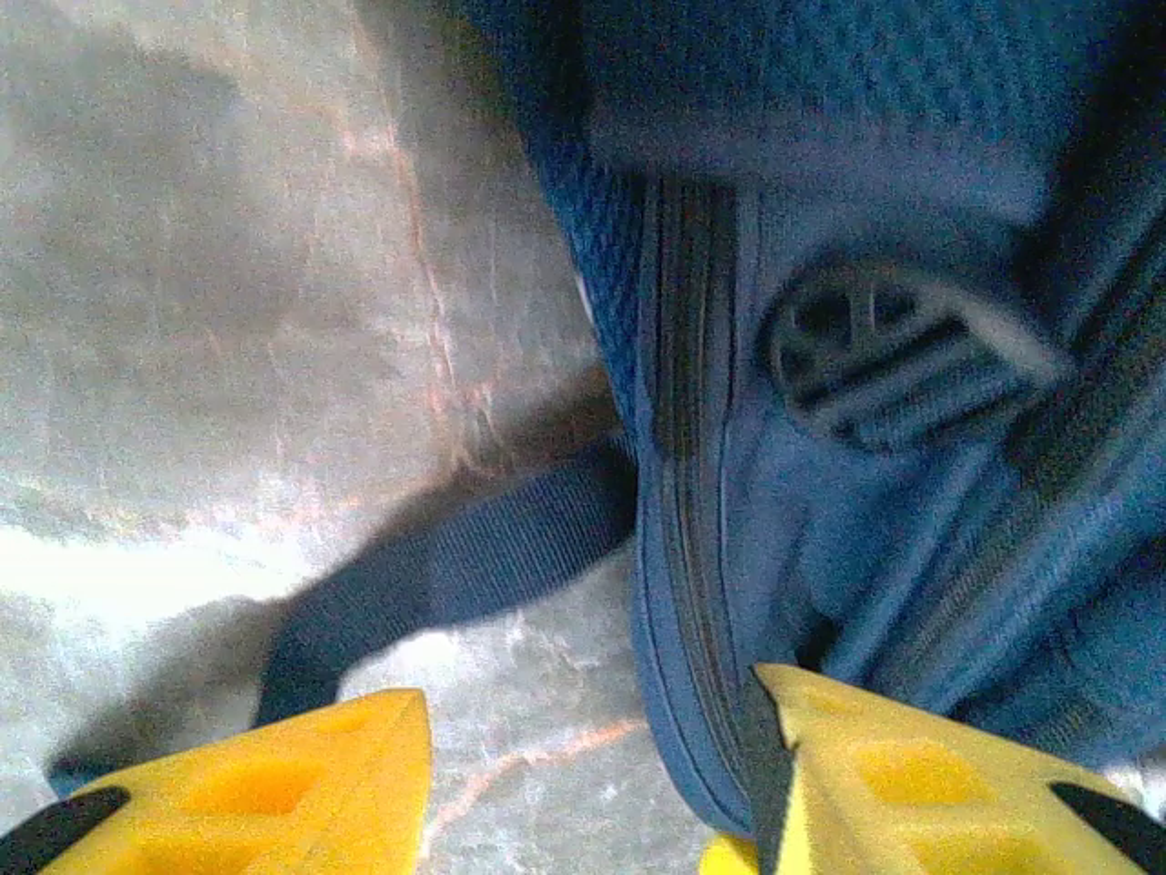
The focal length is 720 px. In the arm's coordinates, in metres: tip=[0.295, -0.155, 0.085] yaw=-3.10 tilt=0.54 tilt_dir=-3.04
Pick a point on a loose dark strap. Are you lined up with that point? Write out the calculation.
Loose dark strap: pixel (456, 566)
Spot straight below the gripper: (403, 481)
Error right in the picture ~ 0.006 m
Error up in the picture ~ -0.017 m
Picture right, in the arm's axes = (cos(yaw), sin(yaw)) = (cos(-3.10), sin(-3.10)) = (-0.999, -0.042)
Picture up, in the arm's axes = (-sin(yaw), cos(yaw)) = (0.042, -0.999)
Move = error right * picture right + error up * picture up = 0.006 * (-0.999, -0.042) + (-0.017) * (0.042, -0.999) = (-0.007, 0.017) m
Goal = tip + move = (0.295, -0.155) + (-0.007, 0.017) = (0.288, -0.138) m
Length of the move = sqrt((-0.007)**2 + 0.017**2) = 0.018 m
Lined up (within 0.02 m)? 0.018 < 0.02, so yes
